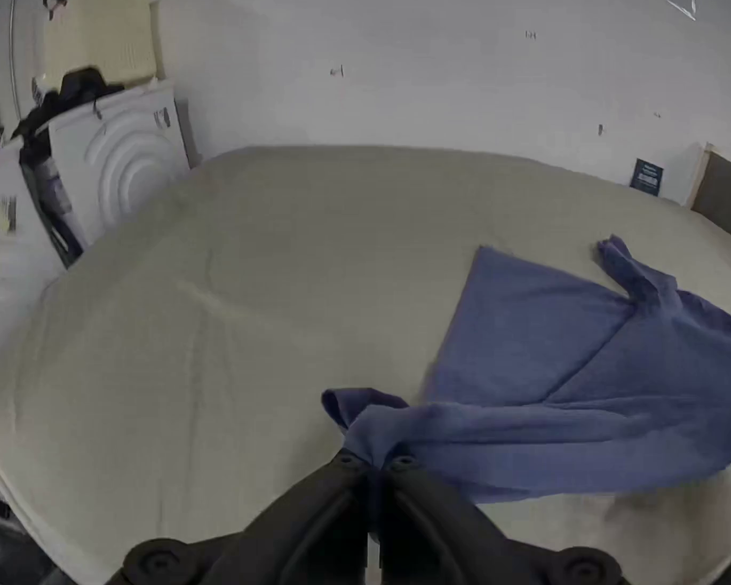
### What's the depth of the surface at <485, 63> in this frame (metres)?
0.821

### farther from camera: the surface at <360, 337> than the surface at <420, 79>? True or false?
False

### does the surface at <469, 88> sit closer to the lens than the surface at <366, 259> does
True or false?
False

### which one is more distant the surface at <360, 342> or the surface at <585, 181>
surface at <585, 181>

